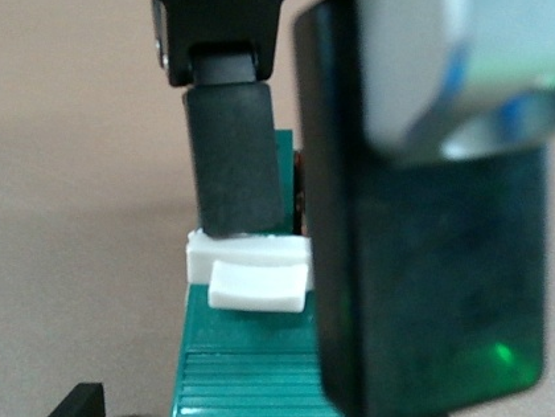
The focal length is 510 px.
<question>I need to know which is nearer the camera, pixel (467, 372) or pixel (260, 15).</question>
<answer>pixel (467, 372)</answer>
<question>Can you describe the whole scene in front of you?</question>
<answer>A dark gripper finger reaches down to a white plastic piece on a teal object with a ridged lower section. A large, blurry black part with a green glow near its bottom fills much of the right side. Behind everything is a plain brownish surface.</answer>
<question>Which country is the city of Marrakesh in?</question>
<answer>Morocco</answer>
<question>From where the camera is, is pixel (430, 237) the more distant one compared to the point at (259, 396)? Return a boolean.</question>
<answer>false</answer>
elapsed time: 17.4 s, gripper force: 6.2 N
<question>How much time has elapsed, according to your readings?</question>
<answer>The elapsed time is 17.4 s.</answer>
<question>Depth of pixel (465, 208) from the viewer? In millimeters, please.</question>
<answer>66 mm</answer>
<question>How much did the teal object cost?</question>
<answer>I can't tell its price from a photo.</answer>
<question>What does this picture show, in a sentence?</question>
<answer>It shows a close-up of dark gripper parts over a teal, ridged object with a white plastic piece on it.</answer>
